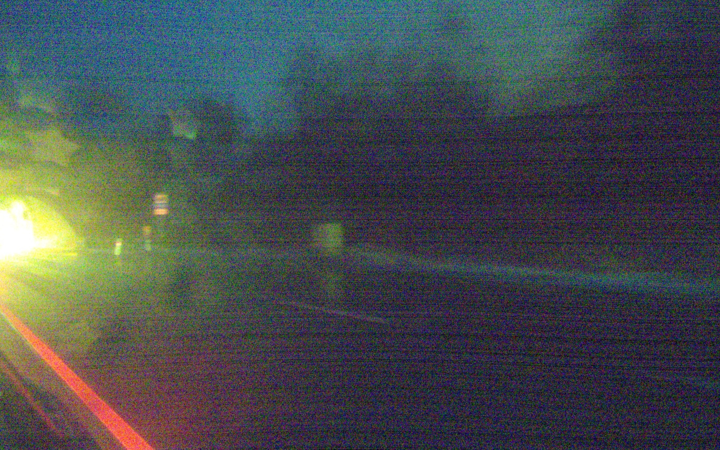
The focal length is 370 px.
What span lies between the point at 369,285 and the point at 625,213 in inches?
388

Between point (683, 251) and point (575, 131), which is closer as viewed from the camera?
point (683, 251)

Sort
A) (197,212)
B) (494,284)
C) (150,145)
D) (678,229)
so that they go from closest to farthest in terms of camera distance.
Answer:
(494,284), (678,229), (197,212), (150,145)

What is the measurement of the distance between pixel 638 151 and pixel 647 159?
6.92 feet

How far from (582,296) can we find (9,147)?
4752cm

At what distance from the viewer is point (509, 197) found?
14.9 m

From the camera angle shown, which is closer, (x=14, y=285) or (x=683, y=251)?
(x=683, y=251)

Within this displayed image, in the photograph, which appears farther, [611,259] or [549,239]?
[549,239]

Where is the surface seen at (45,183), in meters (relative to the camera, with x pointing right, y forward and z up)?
(-28.03, 33.97, 3.52)

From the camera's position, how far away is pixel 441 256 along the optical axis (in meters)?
14.0

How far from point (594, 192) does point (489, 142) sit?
4.27 m

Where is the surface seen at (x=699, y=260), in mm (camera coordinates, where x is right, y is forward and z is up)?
(8678, 9405, -895)

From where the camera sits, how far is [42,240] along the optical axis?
111 feet

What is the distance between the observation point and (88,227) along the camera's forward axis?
1280 inches

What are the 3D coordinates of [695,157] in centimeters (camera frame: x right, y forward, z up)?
(1038, 1137, 196)

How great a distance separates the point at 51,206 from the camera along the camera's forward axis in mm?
32078

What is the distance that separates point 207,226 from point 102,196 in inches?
607

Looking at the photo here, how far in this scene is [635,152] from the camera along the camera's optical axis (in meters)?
11.3

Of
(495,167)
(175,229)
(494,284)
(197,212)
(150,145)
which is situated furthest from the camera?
(150,145)

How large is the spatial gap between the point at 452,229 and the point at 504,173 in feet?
9.39

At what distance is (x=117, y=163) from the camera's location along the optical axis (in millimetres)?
30322

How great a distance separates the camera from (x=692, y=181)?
411 inches

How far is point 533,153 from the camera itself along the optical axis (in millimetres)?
13114
